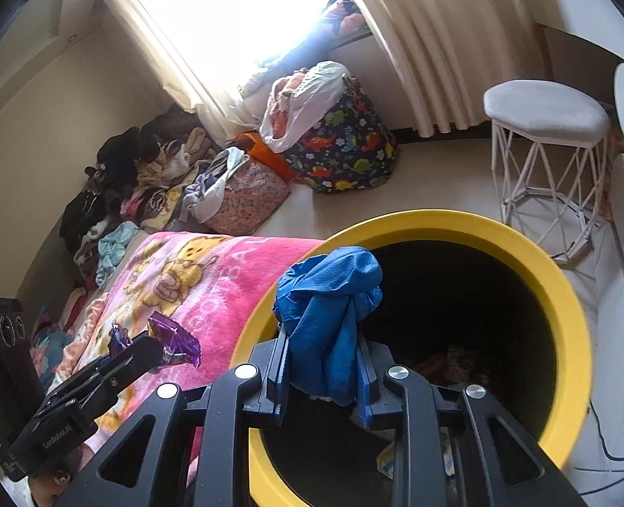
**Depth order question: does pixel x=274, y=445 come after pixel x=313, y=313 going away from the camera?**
Yes

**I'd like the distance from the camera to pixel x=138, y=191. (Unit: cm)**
145.8cm

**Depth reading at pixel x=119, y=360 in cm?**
10.9cm

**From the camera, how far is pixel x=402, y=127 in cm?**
116.6cm

